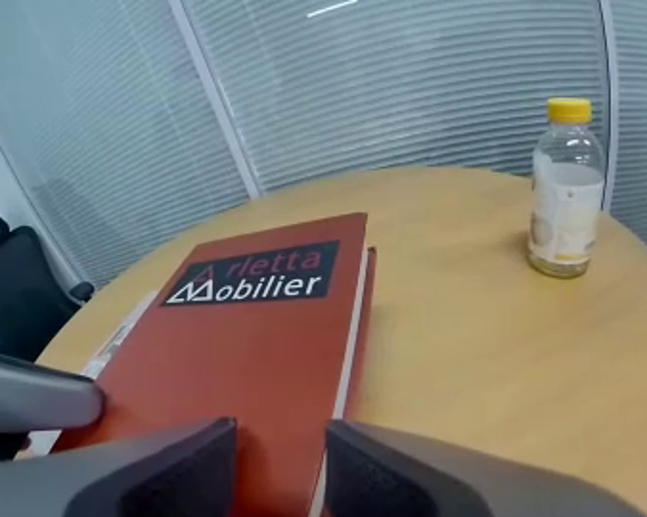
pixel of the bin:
not found
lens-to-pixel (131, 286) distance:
0.531 meters
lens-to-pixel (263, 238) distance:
0.203 meters
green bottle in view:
N
